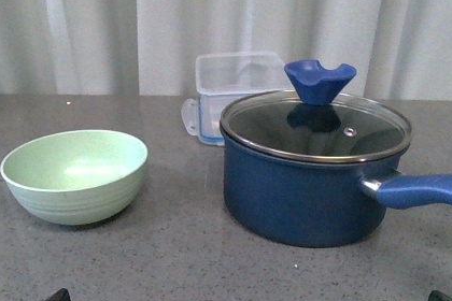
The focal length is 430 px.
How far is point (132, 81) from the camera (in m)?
0.756
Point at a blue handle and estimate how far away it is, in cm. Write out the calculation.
Location: (318, 84)
Opposite edges: (292, 82), (348, 82)
Size in pixels = 348 - 292 = 56 px
Physical size ≈ 4.6 cm
Depth = focal length · physical size / size in pixels = 430 · 4.6 / 56 = 35.3 cm
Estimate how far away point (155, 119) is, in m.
0.641
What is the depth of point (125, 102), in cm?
70.8
